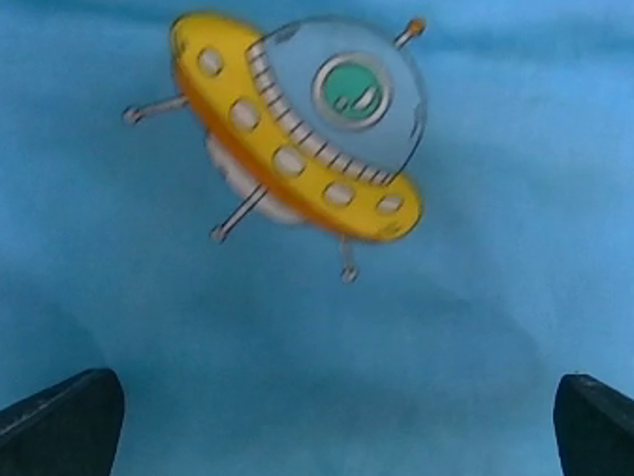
Q: Where along the depth axis is pixel (268, 85), counting from the camera? Round it. Write numbers in words.
A: fourteen centimetres
Q: Where along the depth axis is pixel (153, 318), counting from the camera? Round it. Write numbers in words.
A: fifteen centimetres
Q: Where along the depth axis is pixel (589, 192), counting from the camera? Round it. Write numbers in words.
A: fifteen centimetres
Q: Where along the depth axis is pixel (602, 243), counting from the camera? Round it. Write numbers in words.
A: sixteen centimetres
Q: Where along the depth axis is pixel (443, 91), counting from the camera? Round it. Write numbers in words.
A: fourteen centimetres
Q: Where along the depth axis is pixel (431, 234), counting from the camera? Round it. Write numbers in words.
A: fifteen centimetres
Q: Report the depth value at pixel (61, 19). Round it. Write numbers in words.
A: thirteen centimetres
Q: Could you tell me how far apart pixel (431, 234) and pixel (61, 19) really are? Round it. Write numbers in words.
A: eight centimetres
